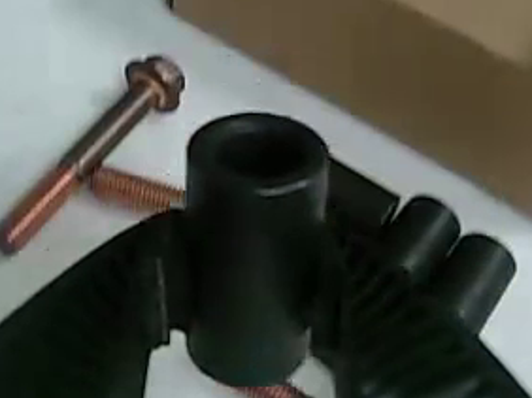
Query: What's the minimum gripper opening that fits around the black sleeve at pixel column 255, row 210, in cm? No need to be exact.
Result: Roughly 2 cm.
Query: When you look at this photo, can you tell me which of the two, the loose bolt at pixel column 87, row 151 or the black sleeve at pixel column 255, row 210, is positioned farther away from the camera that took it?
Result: The loose bolt.
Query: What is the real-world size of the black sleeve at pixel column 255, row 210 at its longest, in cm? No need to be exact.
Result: Roughly 4 cm.
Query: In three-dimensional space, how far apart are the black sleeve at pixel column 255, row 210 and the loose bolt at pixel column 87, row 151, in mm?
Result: Roughly 144 mm.
